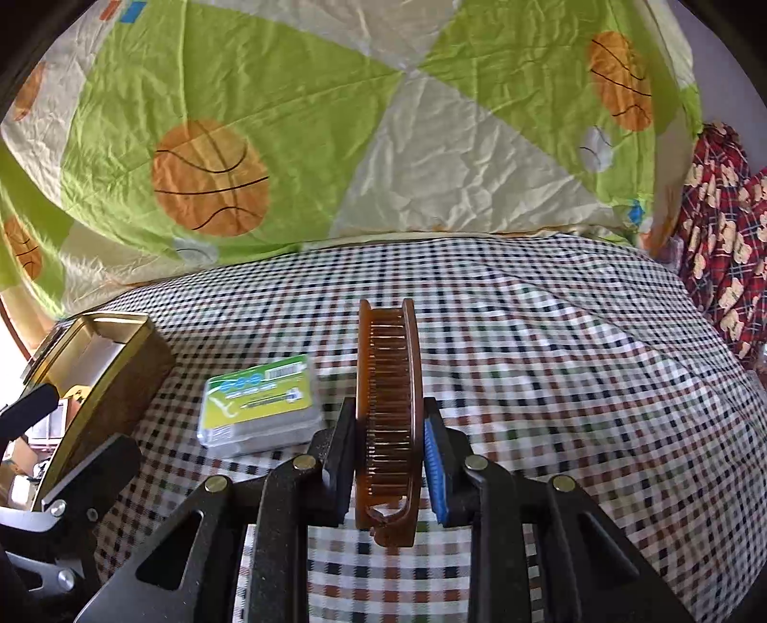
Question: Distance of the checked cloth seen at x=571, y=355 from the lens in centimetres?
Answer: 19 centimeters

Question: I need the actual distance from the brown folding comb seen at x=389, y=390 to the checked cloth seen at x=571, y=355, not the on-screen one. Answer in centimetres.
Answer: 16 centimeters

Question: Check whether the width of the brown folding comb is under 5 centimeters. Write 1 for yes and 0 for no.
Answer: 1

